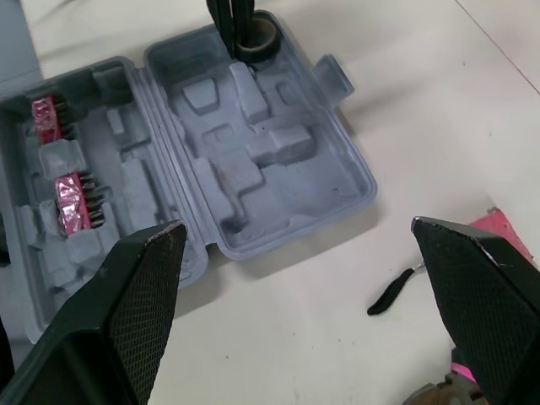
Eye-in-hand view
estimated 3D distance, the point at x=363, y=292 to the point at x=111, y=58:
26.9 centimetres.
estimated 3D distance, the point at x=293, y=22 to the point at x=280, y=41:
3.9 centimetres.
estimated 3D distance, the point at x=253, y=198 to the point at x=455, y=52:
22.8 centimetres.
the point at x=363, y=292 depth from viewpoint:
22.6 centimetres.
